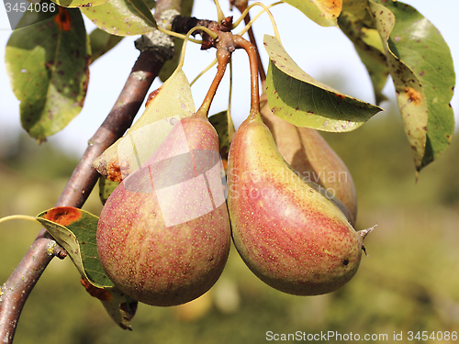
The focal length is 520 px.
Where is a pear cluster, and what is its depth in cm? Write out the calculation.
Pixel: (202, 208)
Opposite edges: (101, 216), (365, 232)
Apparent size = sqrt((365 - 101)^2 + (232 - 216)^2) = 264 px
Real size ≈ 11.2 cm
Distance = focal length * real size / apparent size = 520 * 11.2 / 264 = 22.1 cm
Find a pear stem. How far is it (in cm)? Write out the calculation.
Pixel: (252, 73)
Opposite edges: (240, 36), (258, 116)
Apparent size = sqrt((258 - 240)^2 + (116 - 36)^2) = 82 px
Real size ≈ 3.9 cm
Distance = focal length * real size / apparent size = 520 * 3.9 / 82 = 24.7 cm
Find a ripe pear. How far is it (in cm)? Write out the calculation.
Pixel: (168, 219)
Opposite edges: (144, 302), (201, 115)
Apparent size = sqrt((201 - 144)^2 + (302 - 115)^2) = 195 px
Real size ≈ 8.1 cm
Distance = focal length * real size / apparent size = 520 * 8.1 / 195 = 21.6 cm
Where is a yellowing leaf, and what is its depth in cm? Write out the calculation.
Pixel: (87, 259)
Opposite edges: (56, 207), (129, 328)
Apparent size = sqrt((129 - 56)^2 + (328 - 207)^2) = 141 px
Real size ≈ 6.6 cm
Distance = focal length * real size / apparent size = 520 * 6.6 / 141 = 24.3 cm
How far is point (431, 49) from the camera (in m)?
0.297
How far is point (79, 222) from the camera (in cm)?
24.1
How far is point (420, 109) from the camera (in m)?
0.267
